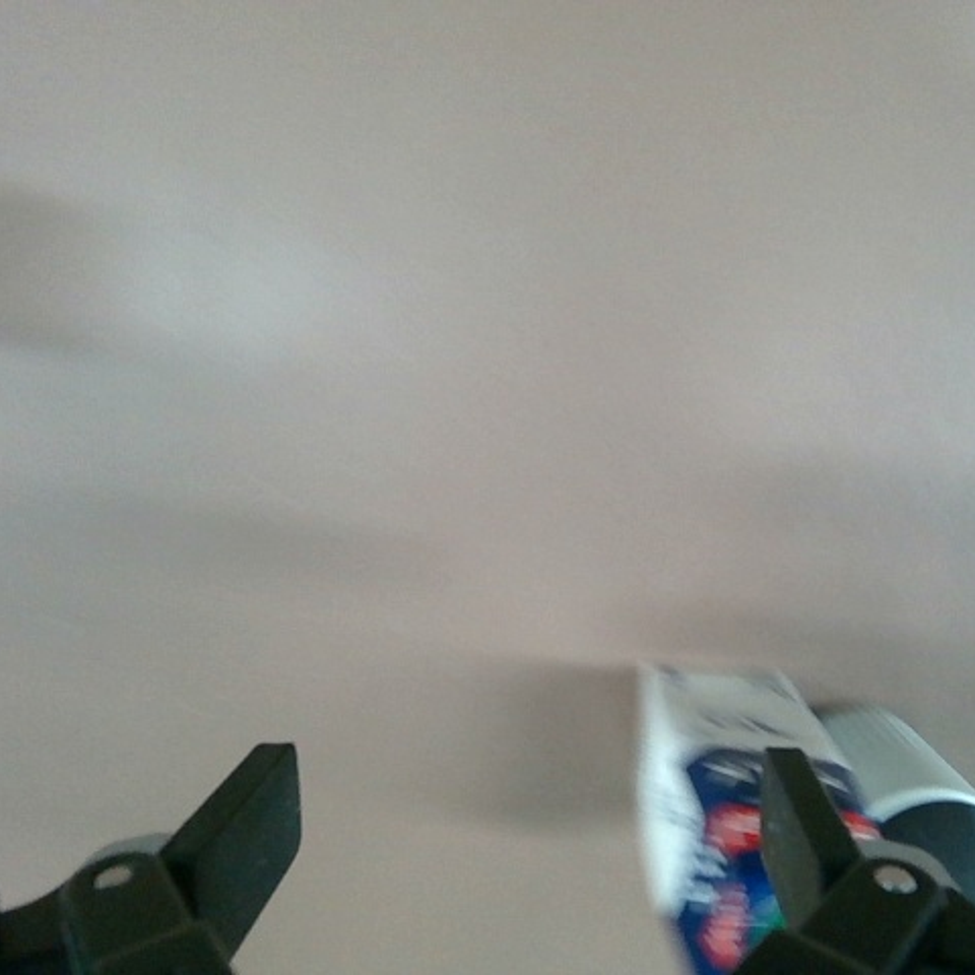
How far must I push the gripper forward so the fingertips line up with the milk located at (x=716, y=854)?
10.7 cm.
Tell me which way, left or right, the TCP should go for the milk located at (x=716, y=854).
Right.
